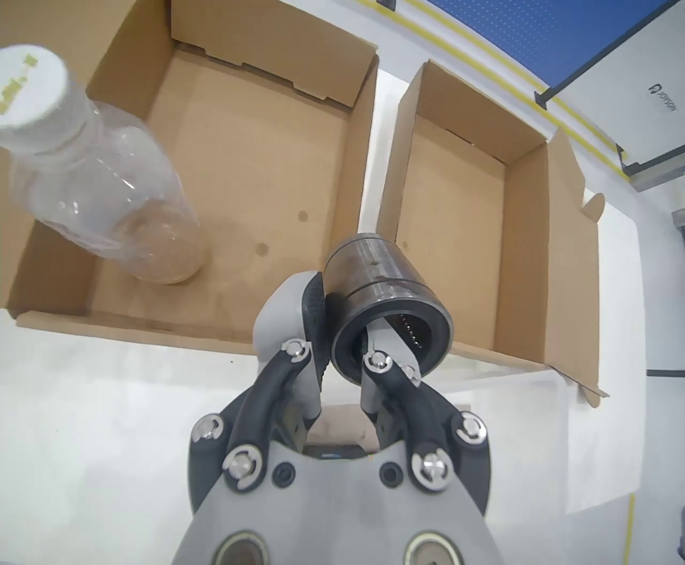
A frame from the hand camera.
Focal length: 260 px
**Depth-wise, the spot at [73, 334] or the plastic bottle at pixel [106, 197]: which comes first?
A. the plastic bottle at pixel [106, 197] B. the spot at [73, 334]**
A

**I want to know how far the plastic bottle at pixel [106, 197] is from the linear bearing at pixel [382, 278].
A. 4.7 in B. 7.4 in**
A

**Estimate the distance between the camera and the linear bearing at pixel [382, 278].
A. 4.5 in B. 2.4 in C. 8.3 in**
A

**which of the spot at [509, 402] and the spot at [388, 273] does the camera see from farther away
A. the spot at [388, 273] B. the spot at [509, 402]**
B

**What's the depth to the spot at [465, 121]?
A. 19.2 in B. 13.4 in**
B

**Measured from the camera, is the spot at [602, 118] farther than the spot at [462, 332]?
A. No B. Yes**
B

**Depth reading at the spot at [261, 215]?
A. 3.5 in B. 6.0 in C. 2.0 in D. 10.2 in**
D

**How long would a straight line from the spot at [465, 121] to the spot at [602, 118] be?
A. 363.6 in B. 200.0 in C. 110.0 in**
C

